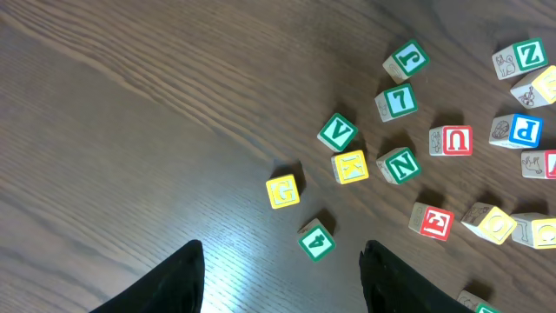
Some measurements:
Question: If a scanner read the photo column by column starting from the left, which would it reach first: the yellow cube at pixel 281,185 or the yellow block at pixel 497,226?
Answer: The yellow cube

Question: Reading across the image the way English is read, which one comes later, the green block at pixel 339,131 or the yellow block at pixel 497,226?
Answer: The yellow block

